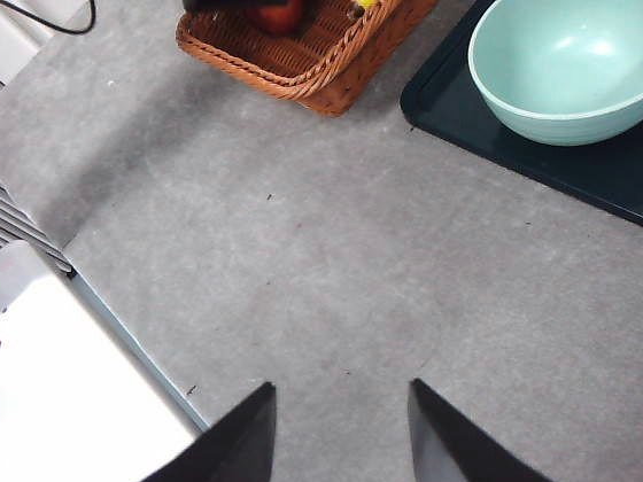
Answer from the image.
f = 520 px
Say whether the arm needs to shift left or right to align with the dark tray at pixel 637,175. Right
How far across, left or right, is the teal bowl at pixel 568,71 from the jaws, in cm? 15.2 centimeters right
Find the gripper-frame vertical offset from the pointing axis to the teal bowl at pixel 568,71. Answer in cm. 7.2 centimeters up
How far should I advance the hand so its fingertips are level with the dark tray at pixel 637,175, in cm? 19.8 centimeters
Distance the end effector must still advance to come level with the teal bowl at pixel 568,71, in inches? 10.5 inches
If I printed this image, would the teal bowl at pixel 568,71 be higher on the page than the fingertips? Yes
